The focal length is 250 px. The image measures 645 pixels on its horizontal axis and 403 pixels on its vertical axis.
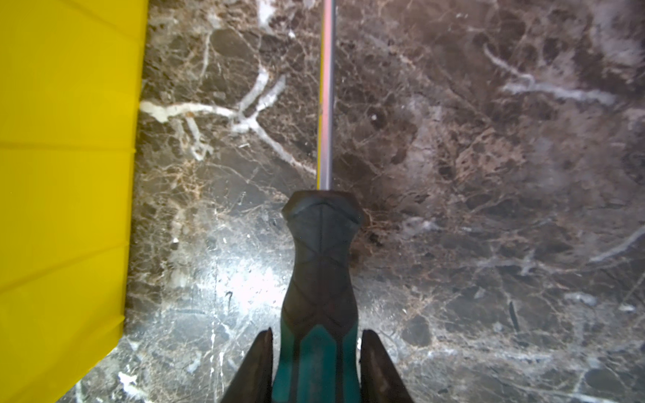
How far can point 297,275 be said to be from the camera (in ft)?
0.272

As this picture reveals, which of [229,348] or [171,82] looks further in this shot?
[229,348]

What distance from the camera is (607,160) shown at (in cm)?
11.8

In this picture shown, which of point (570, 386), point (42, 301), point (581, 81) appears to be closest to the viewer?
point (42, 301)

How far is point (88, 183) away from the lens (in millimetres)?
102

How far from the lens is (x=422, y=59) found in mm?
114

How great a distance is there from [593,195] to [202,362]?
0.219 meters

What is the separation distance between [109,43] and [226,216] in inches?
3.27

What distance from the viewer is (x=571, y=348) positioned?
0.438ft

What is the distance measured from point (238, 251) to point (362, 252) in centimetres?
6.6

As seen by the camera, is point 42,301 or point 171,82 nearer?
point 42,301

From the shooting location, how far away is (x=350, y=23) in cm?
11.3

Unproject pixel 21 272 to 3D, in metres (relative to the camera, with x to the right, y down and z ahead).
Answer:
(-0.106, 0.023, 0.084)

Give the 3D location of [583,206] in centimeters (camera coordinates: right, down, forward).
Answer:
(12.3, 0.2, 12.2)

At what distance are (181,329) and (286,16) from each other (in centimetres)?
16.5

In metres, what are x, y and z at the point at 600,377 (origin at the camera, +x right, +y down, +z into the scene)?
(0.145, 0.086, 0.135)

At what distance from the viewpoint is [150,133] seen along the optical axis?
0.124m

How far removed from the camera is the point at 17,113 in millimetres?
74

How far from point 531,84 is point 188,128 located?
0.530 feet

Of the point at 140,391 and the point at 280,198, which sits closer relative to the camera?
the point at 280,198

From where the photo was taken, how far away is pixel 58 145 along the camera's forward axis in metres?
0.087

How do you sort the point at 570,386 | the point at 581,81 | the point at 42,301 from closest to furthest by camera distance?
the point at 42,301 → the point at 581,81 → the point at 570,386
